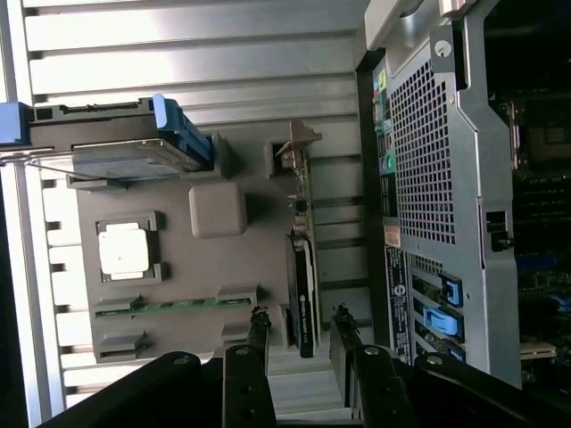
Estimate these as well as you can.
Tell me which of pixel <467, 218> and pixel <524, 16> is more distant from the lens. Pixel <524, 16>.
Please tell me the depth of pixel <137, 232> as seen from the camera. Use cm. About 31.0 centimeters.
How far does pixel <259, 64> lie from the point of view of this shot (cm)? About 32.9 centimeters.
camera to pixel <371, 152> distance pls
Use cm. About 31.7 centimeters.
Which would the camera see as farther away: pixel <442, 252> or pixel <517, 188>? Pixel <517, 188>.
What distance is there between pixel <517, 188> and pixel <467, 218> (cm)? About 18.6 centimeters.
